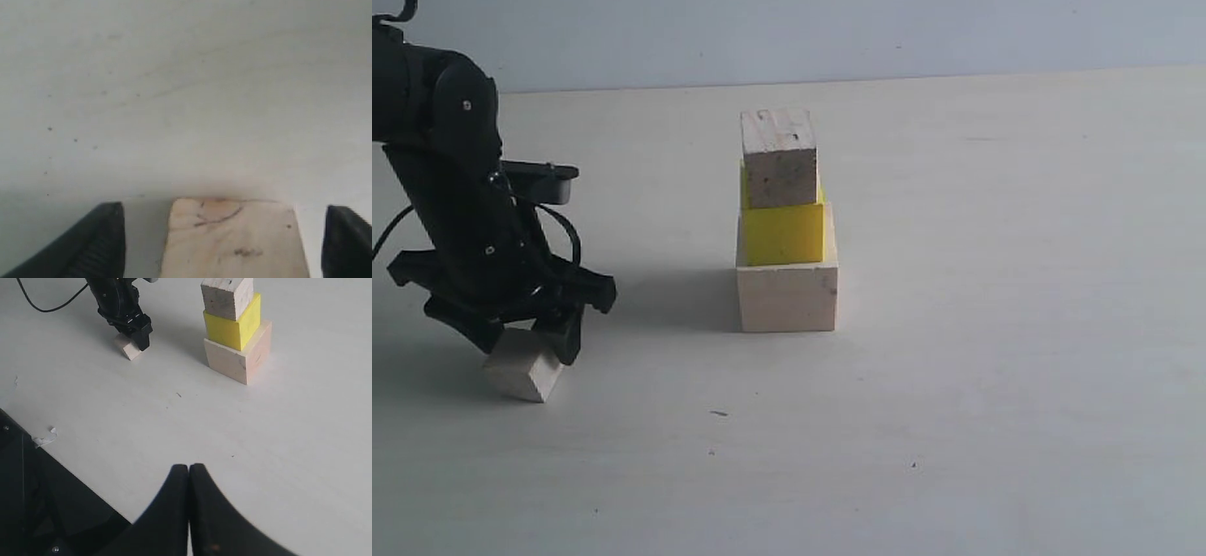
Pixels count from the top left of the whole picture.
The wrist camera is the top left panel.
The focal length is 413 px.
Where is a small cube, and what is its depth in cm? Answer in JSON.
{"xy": [234, 266], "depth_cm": 10.6}
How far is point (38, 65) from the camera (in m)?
0.12
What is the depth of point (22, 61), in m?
0.12
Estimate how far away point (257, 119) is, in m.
0.13
